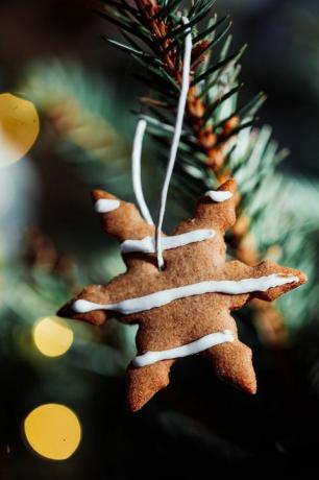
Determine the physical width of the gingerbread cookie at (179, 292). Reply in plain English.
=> Around 70 millimetres across.
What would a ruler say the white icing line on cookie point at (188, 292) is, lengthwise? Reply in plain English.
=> Around 65 millimetres long.
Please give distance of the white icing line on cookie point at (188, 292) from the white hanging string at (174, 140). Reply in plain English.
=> Around 44 millimetres, point to point.
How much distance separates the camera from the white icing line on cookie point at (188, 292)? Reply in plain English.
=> Approximately 256 millimetres.
